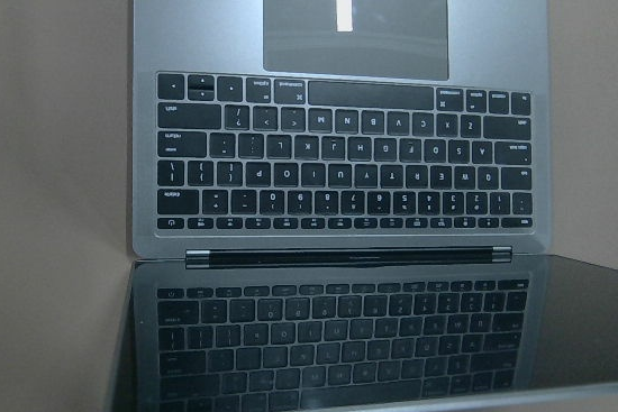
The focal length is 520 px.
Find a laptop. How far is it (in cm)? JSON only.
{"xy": [342, 208], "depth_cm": 35.8}
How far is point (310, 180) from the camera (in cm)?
35.4
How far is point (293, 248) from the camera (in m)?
0.35
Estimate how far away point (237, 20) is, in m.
0.35
